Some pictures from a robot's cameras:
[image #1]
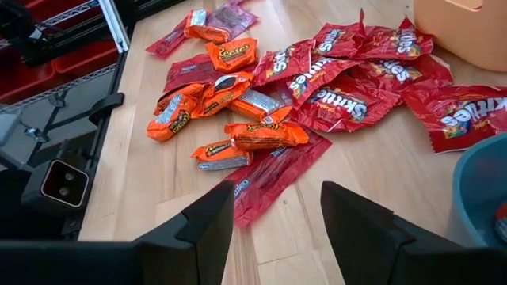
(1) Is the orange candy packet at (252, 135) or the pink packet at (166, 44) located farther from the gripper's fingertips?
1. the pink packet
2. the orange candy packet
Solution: 1.
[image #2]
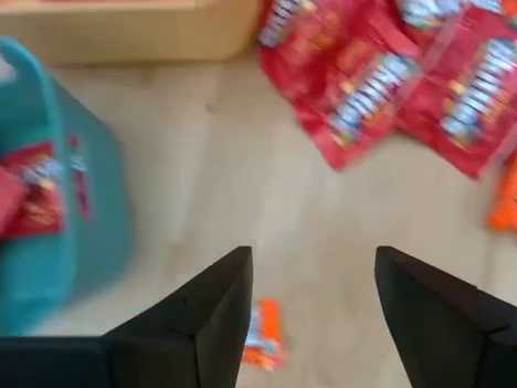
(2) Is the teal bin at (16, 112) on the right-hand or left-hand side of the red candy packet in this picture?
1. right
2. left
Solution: 2.
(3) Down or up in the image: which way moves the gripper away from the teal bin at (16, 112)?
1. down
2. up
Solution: 1.
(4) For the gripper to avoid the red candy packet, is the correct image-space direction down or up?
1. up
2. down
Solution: 2.
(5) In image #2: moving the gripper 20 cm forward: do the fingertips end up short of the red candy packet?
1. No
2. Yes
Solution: 1.
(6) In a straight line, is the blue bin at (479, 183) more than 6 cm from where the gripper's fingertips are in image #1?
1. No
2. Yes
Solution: 2.
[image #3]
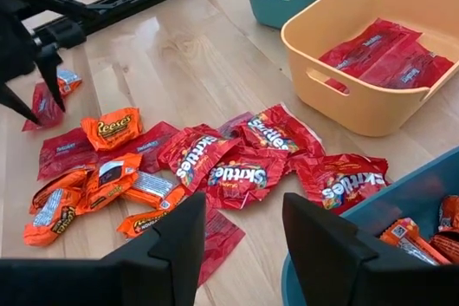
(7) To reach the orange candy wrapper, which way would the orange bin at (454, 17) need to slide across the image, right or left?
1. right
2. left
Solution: 2.
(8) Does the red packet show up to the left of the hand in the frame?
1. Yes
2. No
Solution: 1.
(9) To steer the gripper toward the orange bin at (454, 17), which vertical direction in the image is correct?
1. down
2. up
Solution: 2.
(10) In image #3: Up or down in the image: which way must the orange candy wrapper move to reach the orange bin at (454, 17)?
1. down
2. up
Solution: 2.
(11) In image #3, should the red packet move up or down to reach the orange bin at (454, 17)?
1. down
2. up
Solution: 2.
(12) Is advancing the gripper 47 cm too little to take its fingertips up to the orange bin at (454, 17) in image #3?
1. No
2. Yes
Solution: 1.
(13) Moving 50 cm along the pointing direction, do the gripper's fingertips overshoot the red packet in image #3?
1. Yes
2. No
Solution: 1.
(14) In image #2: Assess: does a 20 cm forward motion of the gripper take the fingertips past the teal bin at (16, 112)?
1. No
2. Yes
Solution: 2.
